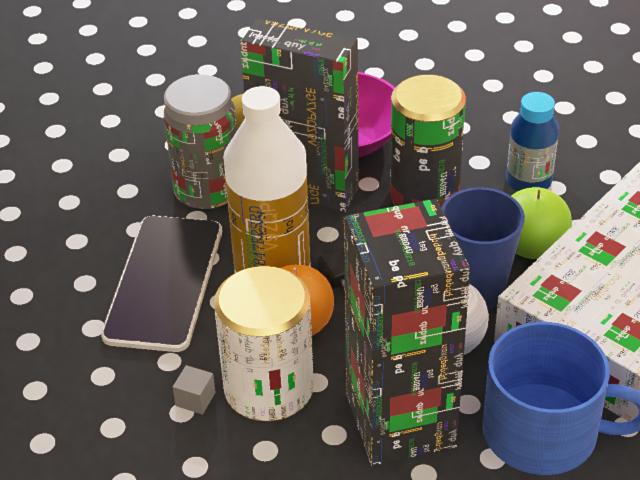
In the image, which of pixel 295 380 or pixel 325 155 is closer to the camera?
pixel 295 380

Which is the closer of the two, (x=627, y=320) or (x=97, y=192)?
(x=627, y=320)

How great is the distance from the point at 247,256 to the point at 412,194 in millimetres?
178

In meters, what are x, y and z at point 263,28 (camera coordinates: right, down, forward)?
(-0.050, -0.187, 1.150)

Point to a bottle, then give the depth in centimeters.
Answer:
[266, 187], 106.0 centimeters

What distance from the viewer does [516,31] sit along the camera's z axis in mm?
1438

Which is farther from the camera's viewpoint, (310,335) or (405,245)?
(310,335)

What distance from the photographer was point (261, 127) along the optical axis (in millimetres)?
1044

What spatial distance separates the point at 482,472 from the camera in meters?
1.01

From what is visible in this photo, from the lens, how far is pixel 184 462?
40.38 inches

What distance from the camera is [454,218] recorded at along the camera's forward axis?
44.15 inches

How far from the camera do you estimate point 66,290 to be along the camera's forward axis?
1.17 meters

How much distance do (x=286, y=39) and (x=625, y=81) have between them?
419mm

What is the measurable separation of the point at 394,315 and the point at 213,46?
0.61 m

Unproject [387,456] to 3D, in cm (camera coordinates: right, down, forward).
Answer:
(5.3, 16.9, 101.5)

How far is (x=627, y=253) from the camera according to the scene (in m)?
1.10

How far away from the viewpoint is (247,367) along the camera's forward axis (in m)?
1.01

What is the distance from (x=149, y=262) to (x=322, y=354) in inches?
7.43

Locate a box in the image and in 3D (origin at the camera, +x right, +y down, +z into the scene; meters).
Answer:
[312,100], at (-0.007, -0.123, 1.153)
